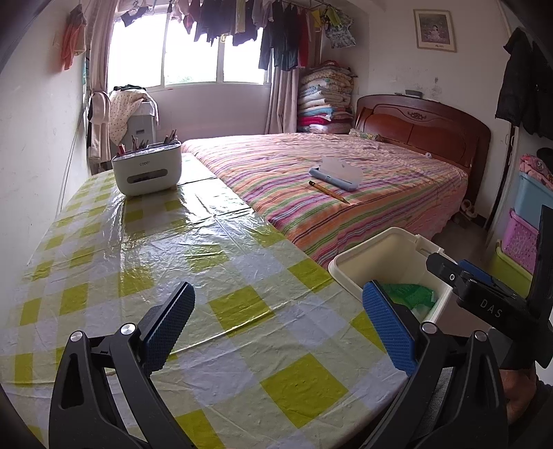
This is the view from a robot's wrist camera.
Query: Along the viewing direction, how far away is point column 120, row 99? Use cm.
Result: 130.3
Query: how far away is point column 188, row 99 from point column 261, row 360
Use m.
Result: 2.842
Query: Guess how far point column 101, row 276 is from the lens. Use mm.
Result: 234
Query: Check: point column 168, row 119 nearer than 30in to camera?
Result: No
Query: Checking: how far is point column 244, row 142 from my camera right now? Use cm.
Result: 118.2
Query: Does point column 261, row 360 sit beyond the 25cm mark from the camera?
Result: No
